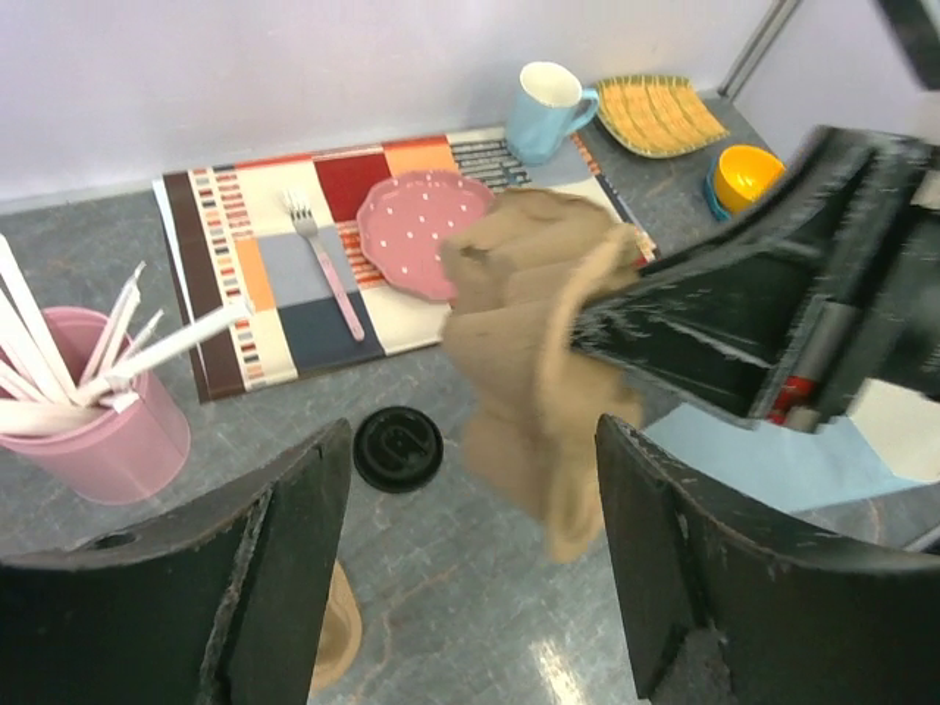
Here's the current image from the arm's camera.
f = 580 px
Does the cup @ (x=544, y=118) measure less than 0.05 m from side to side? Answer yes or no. no
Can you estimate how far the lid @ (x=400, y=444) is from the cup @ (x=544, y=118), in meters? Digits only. 0.445
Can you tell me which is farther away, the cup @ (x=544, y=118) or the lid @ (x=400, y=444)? cup
